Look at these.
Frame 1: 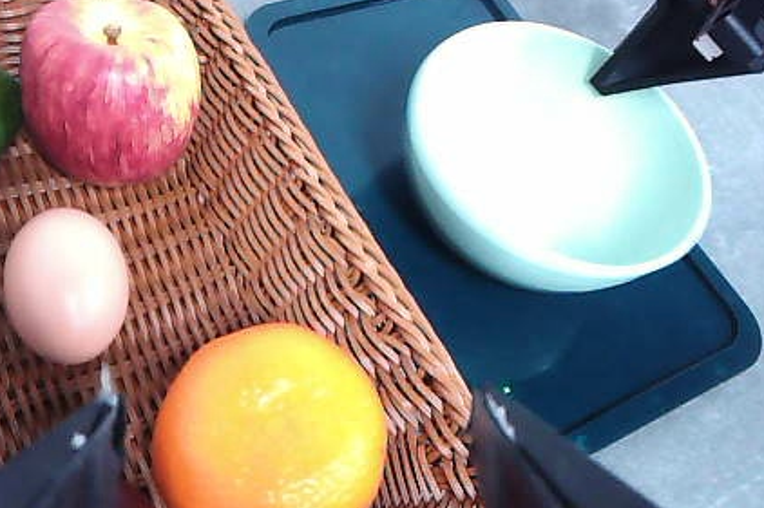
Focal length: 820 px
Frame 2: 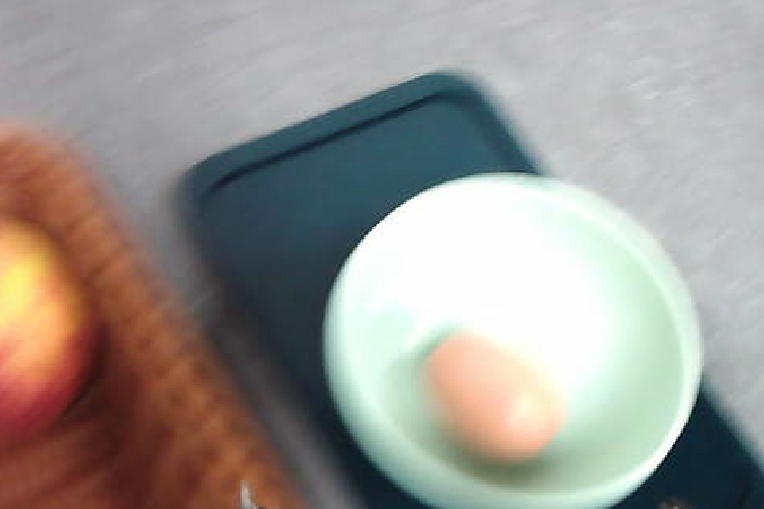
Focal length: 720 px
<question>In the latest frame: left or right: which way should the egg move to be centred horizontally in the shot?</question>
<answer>Left.</answer>
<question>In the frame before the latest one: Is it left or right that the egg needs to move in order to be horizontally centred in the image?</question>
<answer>Right.</answer>
